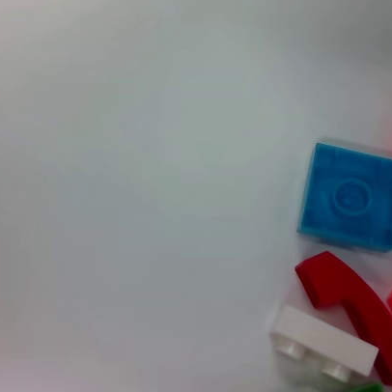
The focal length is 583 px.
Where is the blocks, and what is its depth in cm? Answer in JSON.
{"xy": [354, 194], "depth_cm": 20.4}
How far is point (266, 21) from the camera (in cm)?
23.9
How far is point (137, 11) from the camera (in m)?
0.241
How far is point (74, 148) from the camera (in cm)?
22.2
